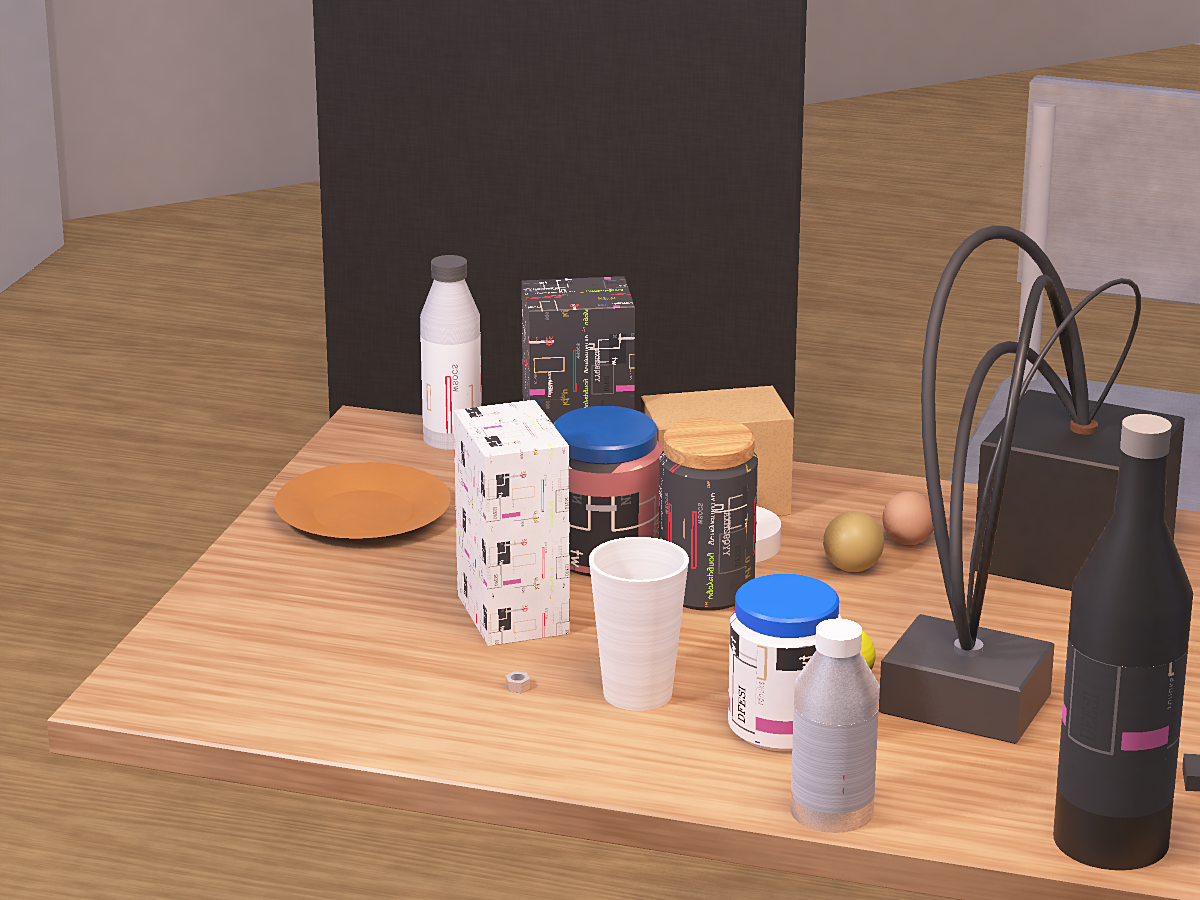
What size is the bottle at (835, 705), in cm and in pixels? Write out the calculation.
True size ≈ 14.5 cm
Edge pixels: (831, 832), (839, 619)
Size in pixels = √((839 - 831)² + (832 - 619)²) = 213 px
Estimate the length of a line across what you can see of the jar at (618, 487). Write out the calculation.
True size ≈ 7.0 cm
Edge pixels: (569, 493), (658, 484)
Size in pixels = √((658 - 569)² + (493 - 484)²) = 89 px
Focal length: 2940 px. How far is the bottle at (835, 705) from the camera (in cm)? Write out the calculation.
Distance = focal length × true size / size in pixels = 2940 × 14.5 / 213 = 200.1 cm
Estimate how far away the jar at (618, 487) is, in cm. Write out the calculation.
Distance = focal length × true size / size in pixels = 2940 × 7.0 / 89 = 231.2 cm
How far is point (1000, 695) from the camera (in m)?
2.05
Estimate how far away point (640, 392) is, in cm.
443.3
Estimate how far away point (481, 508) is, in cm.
215.3
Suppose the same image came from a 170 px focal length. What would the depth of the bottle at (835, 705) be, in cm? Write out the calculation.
Distance = focal length × true size / size in pixels = 170 × 14.5 / 213 = 11.6 cm
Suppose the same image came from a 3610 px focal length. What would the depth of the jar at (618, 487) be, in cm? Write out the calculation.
Distance = focal length × true size / size in pixels = 3610 × 7.0 / 89 = 283.9 cm
